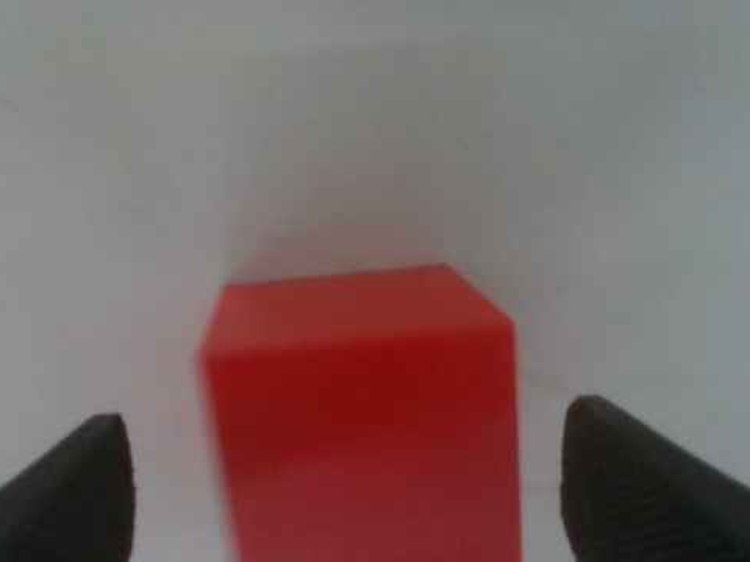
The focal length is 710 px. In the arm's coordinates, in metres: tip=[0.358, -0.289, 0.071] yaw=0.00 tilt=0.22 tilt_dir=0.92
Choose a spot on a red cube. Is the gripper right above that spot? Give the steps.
Red cube: pixel (363, 414)
Where the gripper would land: (352, 459)
Error right in the image ≈ 0.002 m
Error up in the image ≈ 0.008 m
Image right, in the arm's axes = (cos(yaw), sin(yaw)) = (cos(0.00), sin(0.00)) = (1.000, 0.000)
Image up, in the arm's axes = (-sin(yaw), cos(yaw)) = (0.000, 1.000)
Move = error right × image right + error up × image up = 0.002 × (1.000, 0.000) + 0.008 × (0.000, 1.000) = (0.002, 0.008) m
Goal = tip + move = (0.358, -0.289) + (0.002, 0.008) = (0.360, -0.281) m
Distance to move = √(0.002² + 0.008²) = 0.008 m
Lined up (within 0.02 m)? 0.008 < 0.02, so yes
